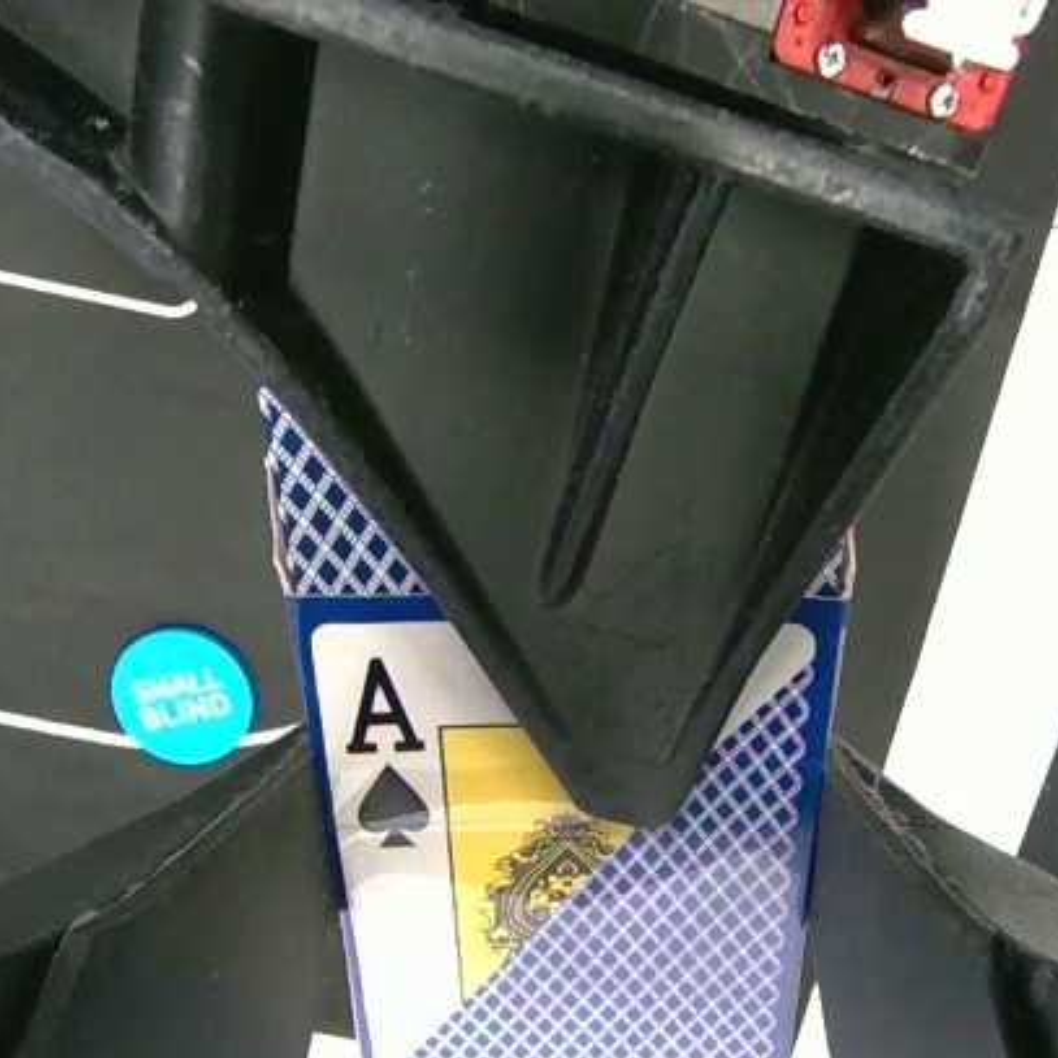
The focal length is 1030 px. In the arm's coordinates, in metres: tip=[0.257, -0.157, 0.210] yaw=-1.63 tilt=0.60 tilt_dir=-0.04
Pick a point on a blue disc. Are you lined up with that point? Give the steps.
Blue disc: pixel (183, 690)
Spot straight below the gripper: (573, 752)
Gap right in the image ~ -0.149 m
Gap up in the image ~ -0.061 m (as if seen from straight overhead; perspective puts the point's pixel above the landing spot)
Image right, in the arm's axes = (cos(yaw), sin(yaw)) = (cos(-1.63), sin(-1.63)) = (-0.059, -0.998)
Image up, in the arm's axes = (-sin(yaw), cos(yaw)) = (0.998, -0.059)
Move = gap right * image right + gap up * image up = -0.149 * (-0.059, -0.998) + (-0.061) * (0.998, -0.059) = (-0.052, 0.152) m
Goal = tip + move = (0.257, -0.157) + (-0.052, 0.152) = (0.205, -0.005) m
Length of the move = sqrt((-0.052)**2 + 0.152**2) = 0.161 m
Lined up (within 0.02 m)? 0.161 >= 0.02, so no
